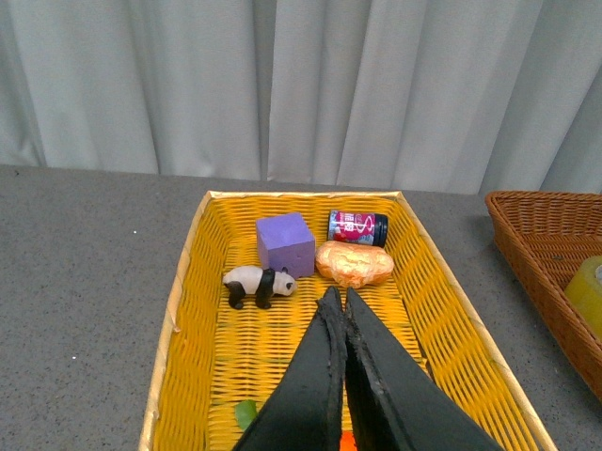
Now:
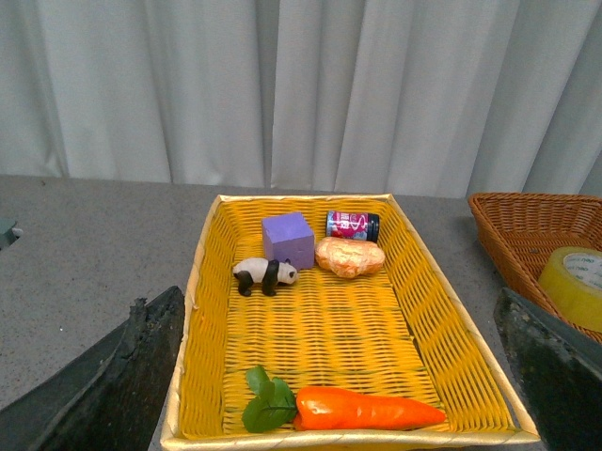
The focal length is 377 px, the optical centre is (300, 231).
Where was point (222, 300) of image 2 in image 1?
[210, 314]
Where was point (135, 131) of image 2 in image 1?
[118, 117]
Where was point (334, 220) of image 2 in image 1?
[337, 221]
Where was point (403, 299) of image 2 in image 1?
[414, 314]
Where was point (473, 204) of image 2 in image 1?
[491, 204]
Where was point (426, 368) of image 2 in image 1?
hidden
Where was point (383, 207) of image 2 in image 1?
[391, 206]
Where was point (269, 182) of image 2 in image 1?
[266, 175]
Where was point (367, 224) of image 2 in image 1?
[374, 226]
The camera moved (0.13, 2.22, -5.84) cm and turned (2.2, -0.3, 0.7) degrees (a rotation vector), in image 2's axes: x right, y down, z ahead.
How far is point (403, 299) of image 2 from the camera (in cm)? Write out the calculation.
In image 1: (414, 314)
Lens distortion: small
With the camera's turn undone = (414, 314) rotated by (-2.2, 0.3, -0.7) degrees = (418, 328)
Disparity in y = 328 − 299 = 29 px
Pixels from centre = 328 − 231 = 97 px
Depth = (focal length × move down − pixels from centre × move ahead) ÷ disparity = (377 × 2.22 − 97 × (-5.84)) ÷ 29 = (836.94 − (-566.48)) ÷ 29 = 1403.42 ÷ 29 = 48.4 cm
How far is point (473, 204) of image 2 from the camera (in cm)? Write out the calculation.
In image 1: (491, 204)
Lens distortion: small
With the camera's turn undone = (491, 204) rotated by (-2.2, 0.3, -0.7) degrees = (493, 216)
Disparity in x = 493 − 473 = 20 px
Pixels from centre = 493 − 300 = 193 px
Depth = (focal length × move right − pixels from centre × move ahead) ÷ disparity = (377 × 0.13 − 193 × (-5.84)) ÷ 20 = (49.01 − (-1127.12)) ÷ 20 = 1176.13 ÷ 20 = 58.8 cm
